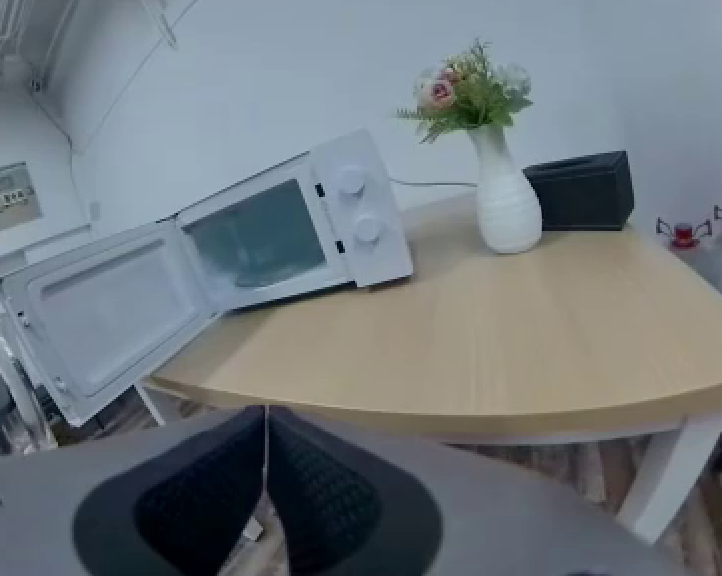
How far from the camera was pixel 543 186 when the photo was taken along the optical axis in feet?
1.591

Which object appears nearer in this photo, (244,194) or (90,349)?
(90,349)

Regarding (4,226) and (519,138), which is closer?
(519,138)

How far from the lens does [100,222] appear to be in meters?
2.048

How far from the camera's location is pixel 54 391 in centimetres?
27.5

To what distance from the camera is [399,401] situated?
0.923 ft

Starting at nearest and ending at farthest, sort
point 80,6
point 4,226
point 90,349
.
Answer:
point 90,349 → point 80,6 → point 4,226

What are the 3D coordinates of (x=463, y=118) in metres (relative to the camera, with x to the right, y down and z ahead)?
(0.161, -0.240, 0.414)

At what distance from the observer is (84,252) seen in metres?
0.345

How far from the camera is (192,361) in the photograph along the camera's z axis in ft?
1.532

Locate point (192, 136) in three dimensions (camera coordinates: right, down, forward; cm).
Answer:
(-91.6, -87.2, 139.1)

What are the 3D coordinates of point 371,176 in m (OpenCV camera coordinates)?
(0.022, -0.169, 0.452)

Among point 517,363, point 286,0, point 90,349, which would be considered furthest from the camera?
point 286,0

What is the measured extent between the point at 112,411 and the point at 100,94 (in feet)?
8.417

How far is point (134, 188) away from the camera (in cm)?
171.2

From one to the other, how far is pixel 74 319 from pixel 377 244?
49.8cm

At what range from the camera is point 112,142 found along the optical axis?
63.56 inches

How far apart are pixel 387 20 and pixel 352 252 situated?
103.7 cm

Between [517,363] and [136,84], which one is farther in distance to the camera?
[136,84]

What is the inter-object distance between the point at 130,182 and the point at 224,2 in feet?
4.749

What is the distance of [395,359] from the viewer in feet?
1.122

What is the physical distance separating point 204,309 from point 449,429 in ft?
1.768

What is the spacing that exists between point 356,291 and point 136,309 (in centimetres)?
40.6
